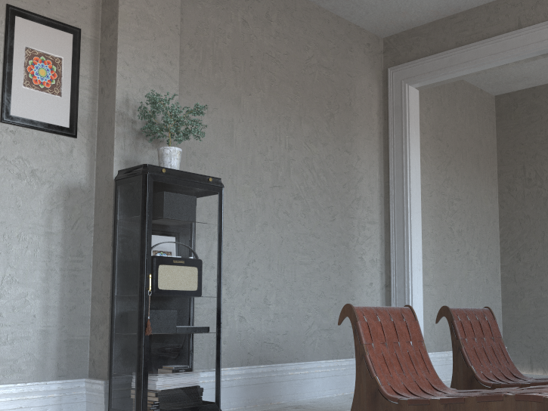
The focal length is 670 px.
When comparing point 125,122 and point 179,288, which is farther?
point 125,122

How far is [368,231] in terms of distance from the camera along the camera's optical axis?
6030mm

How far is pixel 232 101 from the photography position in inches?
196

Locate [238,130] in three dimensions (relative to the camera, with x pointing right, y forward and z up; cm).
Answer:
(-26, 499, 55)

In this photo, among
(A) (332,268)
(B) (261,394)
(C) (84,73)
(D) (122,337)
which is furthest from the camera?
(A) (332,268)

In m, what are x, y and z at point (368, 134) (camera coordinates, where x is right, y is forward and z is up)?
(0.87, 6.18, 0.65)

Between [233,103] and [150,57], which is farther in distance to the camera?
[233,103]

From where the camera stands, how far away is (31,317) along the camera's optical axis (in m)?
3.68

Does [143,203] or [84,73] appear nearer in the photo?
[143,203]

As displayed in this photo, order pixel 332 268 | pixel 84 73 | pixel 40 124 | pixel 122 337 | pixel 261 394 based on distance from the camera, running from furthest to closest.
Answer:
pixel 332 268 > pixel 261 394 > pixel 84 73 > pixel 40 124 > pixel 122 337

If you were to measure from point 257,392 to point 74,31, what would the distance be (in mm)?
2732

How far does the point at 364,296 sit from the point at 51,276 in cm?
297

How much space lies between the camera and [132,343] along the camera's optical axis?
11.5 feet

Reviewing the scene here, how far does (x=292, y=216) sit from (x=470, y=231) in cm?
292

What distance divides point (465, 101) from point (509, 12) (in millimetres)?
2049

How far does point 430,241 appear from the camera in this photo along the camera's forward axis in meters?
6.78

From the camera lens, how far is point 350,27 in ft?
20.2

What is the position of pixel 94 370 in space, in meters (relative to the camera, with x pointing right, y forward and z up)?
(-1.04, 3.84, -0.96)

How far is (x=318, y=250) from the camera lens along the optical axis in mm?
5498

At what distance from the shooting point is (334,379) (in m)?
5.45

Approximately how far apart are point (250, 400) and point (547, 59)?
187 inches

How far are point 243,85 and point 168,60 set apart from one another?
878 millimetres

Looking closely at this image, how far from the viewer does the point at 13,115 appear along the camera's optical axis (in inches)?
147
